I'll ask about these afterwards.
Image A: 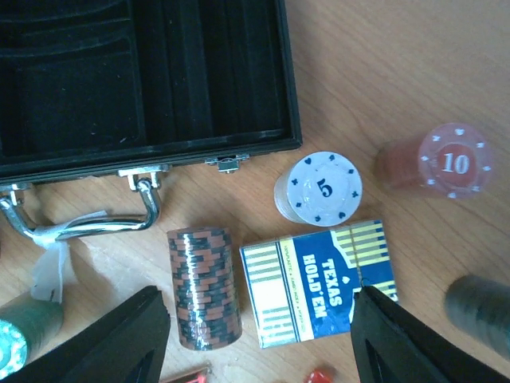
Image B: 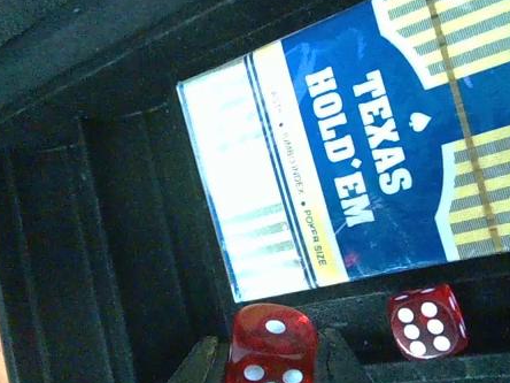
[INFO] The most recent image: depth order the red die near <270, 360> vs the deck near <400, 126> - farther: the deck
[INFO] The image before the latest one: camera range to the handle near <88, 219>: 21.8 centimetres
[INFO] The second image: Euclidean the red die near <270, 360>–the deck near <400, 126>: 5.9 centimetres
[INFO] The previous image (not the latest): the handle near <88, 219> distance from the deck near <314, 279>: 16.0 centimetres
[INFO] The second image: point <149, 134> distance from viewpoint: 16.5 centimetres
